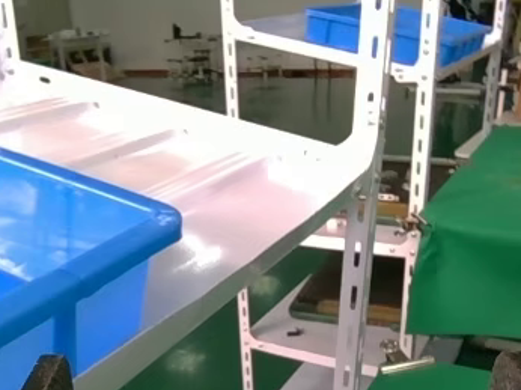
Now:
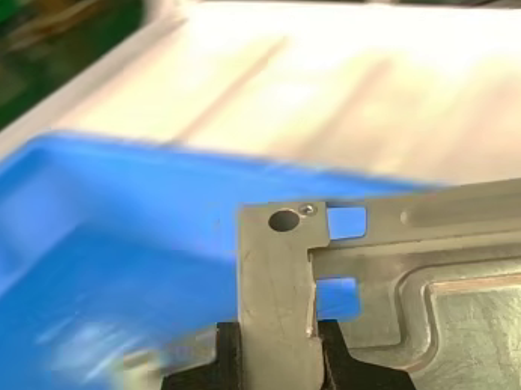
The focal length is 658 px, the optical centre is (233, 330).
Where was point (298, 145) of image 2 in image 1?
hidden
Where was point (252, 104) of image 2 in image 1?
[14, 135]
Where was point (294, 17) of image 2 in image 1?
[92, 89]
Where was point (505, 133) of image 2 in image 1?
[215, 199]
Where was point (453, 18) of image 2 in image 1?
[220, 120]
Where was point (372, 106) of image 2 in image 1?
[118, 159]
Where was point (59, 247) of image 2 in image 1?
out of view
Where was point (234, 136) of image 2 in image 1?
out of view
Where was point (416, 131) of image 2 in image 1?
[144, 183]
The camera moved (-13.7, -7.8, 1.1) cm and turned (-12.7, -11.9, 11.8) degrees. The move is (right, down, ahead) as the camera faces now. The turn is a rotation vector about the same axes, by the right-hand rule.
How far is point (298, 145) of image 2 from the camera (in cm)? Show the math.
Match in image 1: hidden, so can't triangulate
Depth ≈ 50.8 cm
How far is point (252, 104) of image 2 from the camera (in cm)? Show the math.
Match in image 1: (14, 135)
Lens distortion: small
Corrected for the turn = (14, 135) rotated by (12.7, 11.9, -11.8) degrees = (94, 18)
Parallax in x = 94 − 252 = -158 px
Pixels from centre = 94 − 233 = -139 px
Depth = (focal length × move right − pixels from centre × move ahead) ÷ parallax = (658 × (-13.7) − (-139) × 1.1) ÷ (-158) = (-9014.6 − (-152.9)) ÷ (-158) = -8861.7 ÷ (-158) = 56.1 cm
